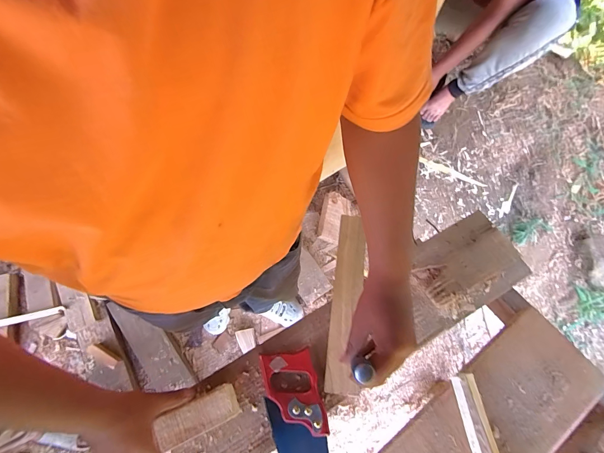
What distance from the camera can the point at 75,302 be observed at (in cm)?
114.5

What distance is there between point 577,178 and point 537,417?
1.49m

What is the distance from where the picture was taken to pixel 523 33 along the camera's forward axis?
1.13 meters

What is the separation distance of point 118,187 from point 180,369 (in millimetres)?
1146

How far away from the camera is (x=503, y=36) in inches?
46.79

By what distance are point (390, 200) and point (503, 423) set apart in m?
0.46

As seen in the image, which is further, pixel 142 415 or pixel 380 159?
pixel 142 415

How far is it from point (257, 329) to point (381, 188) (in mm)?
1023

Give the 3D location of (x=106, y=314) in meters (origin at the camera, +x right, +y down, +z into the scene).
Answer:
(-0.732, 0.328, 1.174)

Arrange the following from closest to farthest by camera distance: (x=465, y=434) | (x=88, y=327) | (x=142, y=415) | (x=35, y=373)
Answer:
(x=35, y=373) < (x=142, y=415) < (x=465, y=434) < (x=88, y=327)

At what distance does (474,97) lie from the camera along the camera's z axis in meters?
1.63

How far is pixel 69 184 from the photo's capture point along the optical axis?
167 millimetres

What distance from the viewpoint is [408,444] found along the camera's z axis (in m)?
0.52

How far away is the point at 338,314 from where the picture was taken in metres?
0.58

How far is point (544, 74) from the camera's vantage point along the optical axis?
5.233 ft

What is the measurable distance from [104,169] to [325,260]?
46.70 inches

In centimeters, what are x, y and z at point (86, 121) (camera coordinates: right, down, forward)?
(-10.1, -5.0, 14.8)

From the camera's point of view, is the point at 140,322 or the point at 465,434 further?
the point at 140,322

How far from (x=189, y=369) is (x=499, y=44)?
5.568ft

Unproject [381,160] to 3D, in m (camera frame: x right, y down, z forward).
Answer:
(0.091, -0.076, 0.360)

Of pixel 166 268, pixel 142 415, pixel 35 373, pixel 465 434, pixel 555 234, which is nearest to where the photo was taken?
pixel 166 268

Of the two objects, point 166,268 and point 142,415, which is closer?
point 166,268

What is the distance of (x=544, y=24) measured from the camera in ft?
3.55
